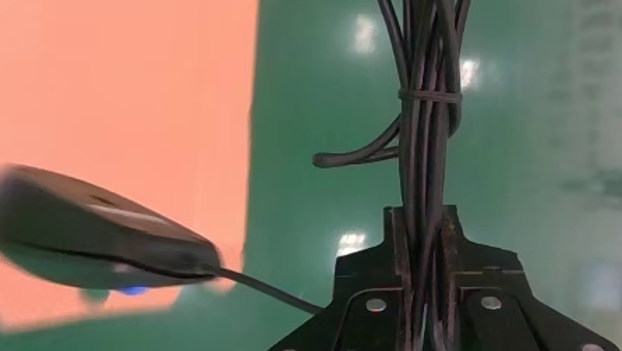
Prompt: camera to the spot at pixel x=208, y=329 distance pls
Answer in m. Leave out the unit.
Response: 0.594

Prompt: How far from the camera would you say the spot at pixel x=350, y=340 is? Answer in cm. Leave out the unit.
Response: 10.4

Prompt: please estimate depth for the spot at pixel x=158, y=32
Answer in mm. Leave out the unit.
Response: 527

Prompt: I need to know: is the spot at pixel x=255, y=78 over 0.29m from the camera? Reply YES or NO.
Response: YES

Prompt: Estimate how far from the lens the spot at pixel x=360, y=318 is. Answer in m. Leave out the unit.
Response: 0.111

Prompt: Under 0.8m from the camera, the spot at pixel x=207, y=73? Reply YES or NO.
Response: YES

